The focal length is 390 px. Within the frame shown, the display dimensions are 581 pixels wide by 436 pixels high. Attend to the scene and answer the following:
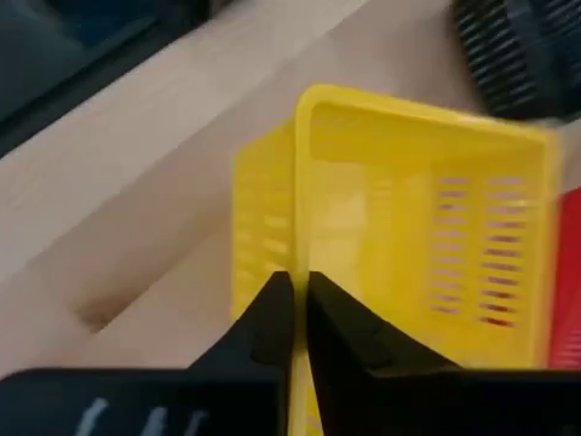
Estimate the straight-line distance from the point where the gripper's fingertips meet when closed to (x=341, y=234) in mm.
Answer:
80

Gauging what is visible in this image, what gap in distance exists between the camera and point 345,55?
247mm

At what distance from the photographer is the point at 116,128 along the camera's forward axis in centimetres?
19.0

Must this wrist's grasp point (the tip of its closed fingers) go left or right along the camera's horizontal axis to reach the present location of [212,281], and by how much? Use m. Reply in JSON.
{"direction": "left", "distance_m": 0.042}

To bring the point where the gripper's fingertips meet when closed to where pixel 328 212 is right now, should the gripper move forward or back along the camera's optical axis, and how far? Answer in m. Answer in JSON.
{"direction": "forward", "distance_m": 0.071}

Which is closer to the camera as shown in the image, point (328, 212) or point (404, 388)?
point (404, 388)

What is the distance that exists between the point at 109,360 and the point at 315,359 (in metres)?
0.14

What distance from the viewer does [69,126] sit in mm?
182

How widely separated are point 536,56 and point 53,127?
10.45 inches

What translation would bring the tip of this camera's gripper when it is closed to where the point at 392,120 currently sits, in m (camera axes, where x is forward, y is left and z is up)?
(0.018, -0.031, 0.050)

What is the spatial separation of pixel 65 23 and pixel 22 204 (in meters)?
0.09

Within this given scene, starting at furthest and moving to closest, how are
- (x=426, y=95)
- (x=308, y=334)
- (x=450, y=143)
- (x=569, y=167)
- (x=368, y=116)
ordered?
(x=569, y=167) → (x=426, y=95) → (x=450, y=143) → (x=368, y=116) → (x=308, y=334)

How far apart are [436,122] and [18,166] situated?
0.18 m

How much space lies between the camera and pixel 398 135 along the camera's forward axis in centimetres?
14.7

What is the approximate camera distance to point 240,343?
0.211ft

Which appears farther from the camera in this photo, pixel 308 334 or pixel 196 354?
pixel 196 354

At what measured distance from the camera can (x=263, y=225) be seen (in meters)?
0.12

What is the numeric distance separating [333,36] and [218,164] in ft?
0.36

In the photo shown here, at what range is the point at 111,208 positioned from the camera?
18.6 centimetres

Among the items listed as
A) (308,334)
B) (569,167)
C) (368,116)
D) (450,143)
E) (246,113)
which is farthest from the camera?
(569,167)

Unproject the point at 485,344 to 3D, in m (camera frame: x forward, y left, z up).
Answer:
(0.194, -0.092, -0.060)

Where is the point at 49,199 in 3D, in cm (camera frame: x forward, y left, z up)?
(17.6, 11.5, 0.9)

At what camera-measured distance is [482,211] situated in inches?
7.72

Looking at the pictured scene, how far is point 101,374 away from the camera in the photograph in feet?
0.11

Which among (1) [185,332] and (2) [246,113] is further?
(2) [246,113]

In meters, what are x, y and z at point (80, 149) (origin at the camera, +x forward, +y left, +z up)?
(0.183, 0.103, 0.033)

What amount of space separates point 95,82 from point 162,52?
3.9 centimetres
